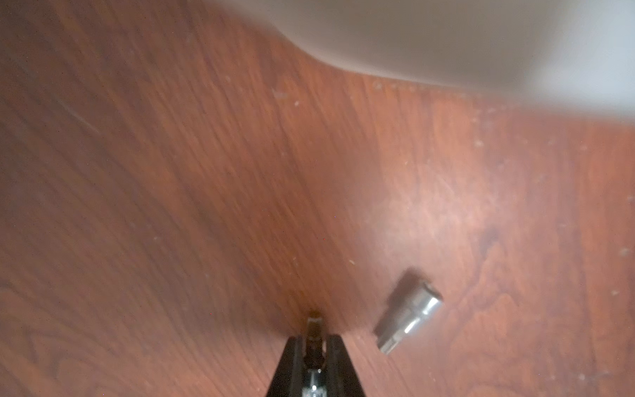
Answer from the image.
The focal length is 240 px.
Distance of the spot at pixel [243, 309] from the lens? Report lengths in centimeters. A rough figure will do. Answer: 10 cm
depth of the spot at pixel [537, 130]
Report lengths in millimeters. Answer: 79 mm
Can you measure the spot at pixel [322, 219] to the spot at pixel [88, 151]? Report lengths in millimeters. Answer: 82 mm
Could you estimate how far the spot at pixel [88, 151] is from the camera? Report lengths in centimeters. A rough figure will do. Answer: 8 cm
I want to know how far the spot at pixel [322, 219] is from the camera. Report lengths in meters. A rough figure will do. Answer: 0.09 m
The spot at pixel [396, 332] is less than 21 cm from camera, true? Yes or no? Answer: Yes
